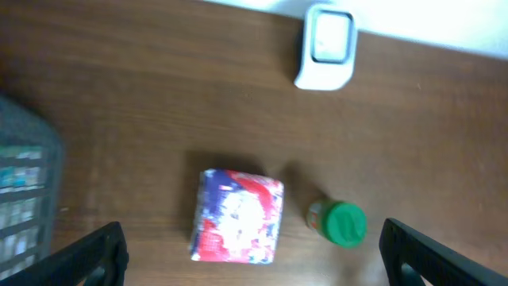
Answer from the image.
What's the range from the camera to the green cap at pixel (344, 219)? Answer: Around 0.388 metres
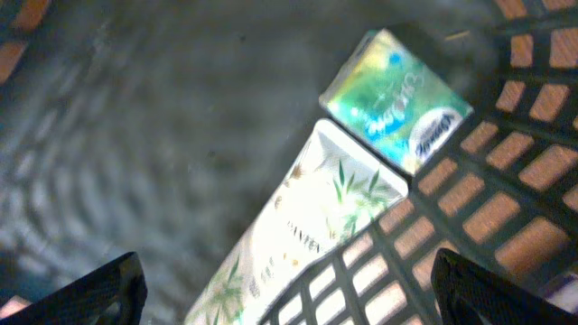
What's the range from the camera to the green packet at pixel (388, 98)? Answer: Around 0.163 metres
